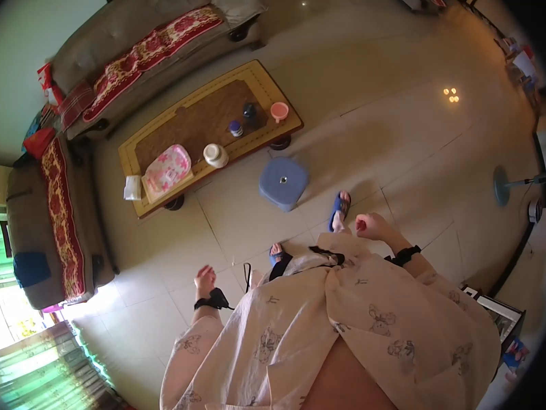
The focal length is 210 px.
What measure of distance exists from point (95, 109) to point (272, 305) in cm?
179.6

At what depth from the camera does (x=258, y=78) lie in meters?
1.02

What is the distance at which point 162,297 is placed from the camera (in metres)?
1.40

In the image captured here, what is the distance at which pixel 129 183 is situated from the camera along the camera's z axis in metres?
0.98

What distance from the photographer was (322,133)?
1.39 metres

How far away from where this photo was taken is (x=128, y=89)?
111.1cm

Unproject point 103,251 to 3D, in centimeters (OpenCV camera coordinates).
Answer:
(-139.8, 40.1, 128.5)

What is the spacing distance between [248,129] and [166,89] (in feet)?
3.34

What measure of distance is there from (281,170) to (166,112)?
0.78 m

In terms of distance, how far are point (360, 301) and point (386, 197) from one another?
1323 millimetres

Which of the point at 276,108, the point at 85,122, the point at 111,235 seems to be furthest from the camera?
the point at 111,235

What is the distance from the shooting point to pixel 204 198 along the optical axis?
1406mm

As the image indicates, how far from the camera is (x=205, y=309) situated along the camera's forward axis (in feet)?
1.57

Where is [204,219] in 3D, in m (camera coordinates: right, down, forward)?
(-0.479, 0.104, 1.406)

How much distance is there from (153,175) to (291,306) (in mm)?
1062

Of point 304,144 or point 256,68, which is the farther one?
point 304,144

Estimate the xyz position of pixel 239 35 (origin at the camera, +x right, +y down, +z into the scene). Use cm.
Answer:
(-21.8, -128.2, 118.8)

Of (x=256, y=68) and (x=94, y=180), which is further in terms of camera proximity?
(x=94, y=180)

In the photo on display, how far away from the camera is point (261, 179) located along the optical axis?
115.3cm

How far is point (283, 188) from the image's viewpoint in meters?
1.14

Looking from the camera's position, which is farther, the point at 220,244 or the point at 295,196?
the point at 220,244

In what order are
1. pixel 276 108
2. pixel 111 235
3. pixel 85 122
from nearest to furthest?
pixel 276 108 → pixel 85 122 → pixel 111 235

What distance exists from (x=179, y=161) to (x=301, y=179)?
2.228 ft
